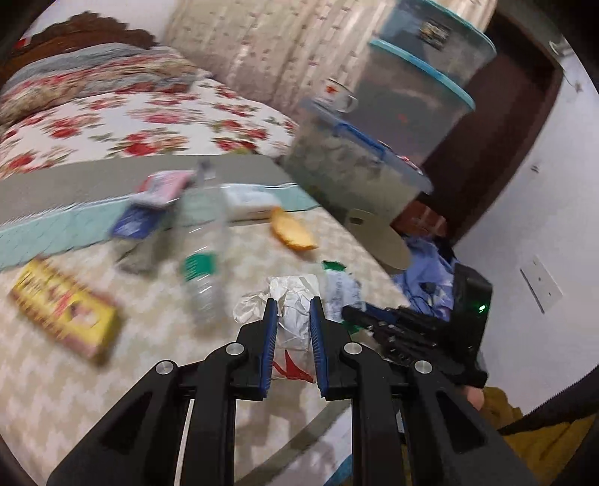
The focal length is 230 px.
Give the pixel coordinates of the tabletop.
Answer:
(56, 374)

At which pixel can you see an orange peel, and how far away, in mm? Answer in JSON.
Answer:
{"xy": [292, 233], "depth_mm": 356}

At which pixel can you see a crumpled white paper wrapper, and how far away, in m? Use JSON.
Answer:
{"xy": [290, 299], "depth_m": 0.129}

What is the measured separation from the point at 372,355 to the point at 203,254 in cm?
17.6

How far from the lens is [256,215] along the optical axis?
35.7 cm

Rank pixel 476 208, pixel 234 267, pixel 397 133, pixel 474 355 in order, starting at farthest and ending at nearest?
pixel 476 208, pixel 397 133, pixel 234 267, pixel 474 355

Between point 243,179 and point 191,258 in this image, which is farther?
point 243,179

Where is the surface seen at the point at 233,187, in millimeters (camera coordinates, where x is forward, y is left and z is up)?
(339, 94, 98)

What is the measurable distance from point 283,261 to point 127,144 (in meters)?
0.576

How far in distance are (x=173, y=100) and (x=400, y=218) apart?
1.443 m

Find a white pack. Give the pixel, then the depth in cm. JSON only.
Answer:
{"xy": [251, 202], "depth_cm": 33.7}

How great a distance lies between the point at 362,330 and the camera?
0.294 m

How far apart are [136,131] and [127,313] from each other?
682 millimetres

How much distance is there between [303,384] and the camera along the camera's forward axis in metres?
0.206

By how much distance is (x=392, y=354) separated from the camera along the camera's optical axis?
0.569 ft

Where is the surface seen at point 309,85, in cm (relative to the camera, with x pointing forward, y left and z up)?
(108.3, -9.4, 97.0)

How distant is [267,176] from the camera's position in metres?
0.509

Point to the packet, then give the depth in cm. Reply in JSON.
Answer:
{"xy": [343, 288], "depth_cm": 25.5}

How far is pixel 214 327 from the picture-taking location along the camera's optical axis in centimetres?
21.0

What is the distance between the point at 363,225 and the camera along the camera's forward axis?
2.141 feet

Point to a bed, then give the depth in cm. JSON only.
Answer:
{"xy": [149, 123], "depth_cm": 61.1}

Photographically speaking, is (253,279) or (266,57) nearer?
(253,279)

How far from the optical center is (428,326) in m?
0.213
